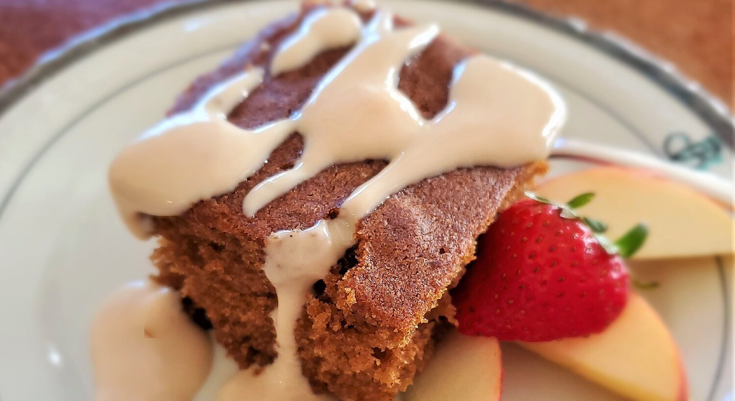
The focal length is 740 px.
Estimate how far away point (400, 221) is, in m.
0.126
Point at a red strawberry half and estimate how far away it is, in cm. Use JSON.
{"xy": [545, 274], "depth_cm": 13.6}
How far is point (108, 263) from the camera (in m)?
0.160
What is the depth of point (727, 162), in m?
0.173
